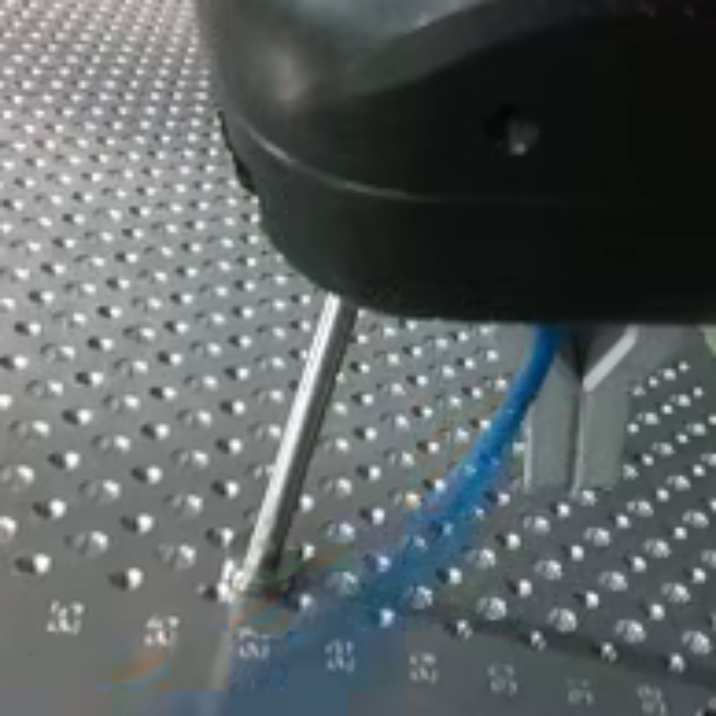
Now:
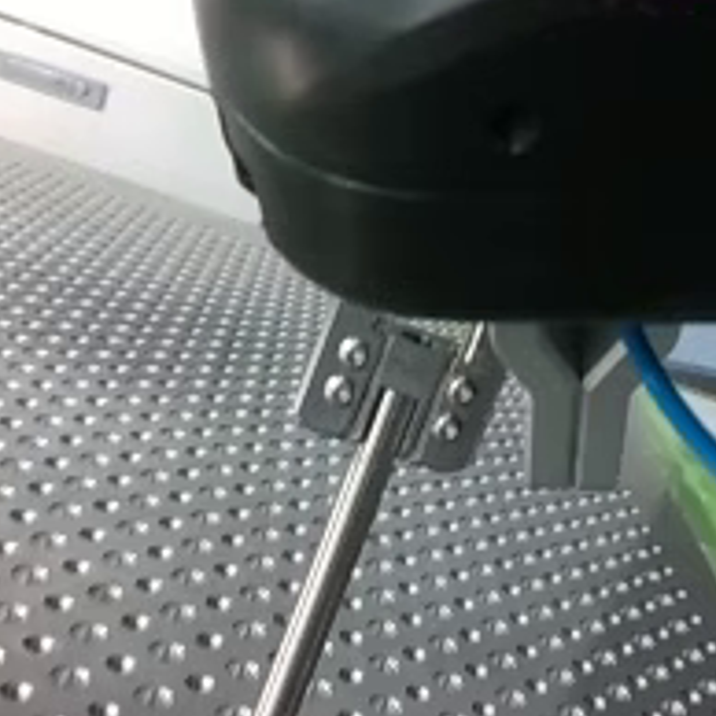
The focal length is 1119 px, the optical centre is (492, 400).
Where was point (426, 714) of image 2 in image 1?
[430, 428]
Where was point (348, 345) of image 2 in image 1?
hidden
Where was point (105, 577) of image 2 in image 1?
[136, 321]
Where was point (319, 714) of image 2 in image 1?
[338, 430]
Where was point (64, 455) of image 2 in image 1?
[79, 211]
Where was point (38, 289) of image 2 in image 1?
[24, 48]
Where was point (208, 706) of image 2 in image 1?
[242, 426]
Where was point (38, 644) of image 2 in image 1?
[88, 379]
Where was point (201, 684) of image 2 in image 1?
[233, 409]
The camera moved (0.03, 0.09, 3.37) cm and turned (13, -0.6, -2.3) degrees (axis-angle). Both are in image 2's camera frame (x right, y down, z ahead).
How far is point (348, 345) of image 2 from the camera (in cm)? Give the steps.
Same point in image 1: hidden, so can't triangulate
Depth ≈ 18.4 cm
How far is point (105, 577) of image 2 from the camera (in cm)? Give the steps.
Same point in image 1: (136, 321)
Lens distortion: small
Without the rotation = (136, 321) rotated by (-13, 0.6, 2.3) degrees = (144, 562)
Shift in x = 144 − 105 = 39 px
Pixels from centre = 144 − 492 = -348 px
Depth = (focal length × move right − pixels from centre × move ahead) ÷ shift = (1119 × 0.03 − (-348) × 3.37) ÷ 39 = (33.57 − (-1172.76)) ÷ 39 = 1206.33 ÷ 39 = 30.9 cm
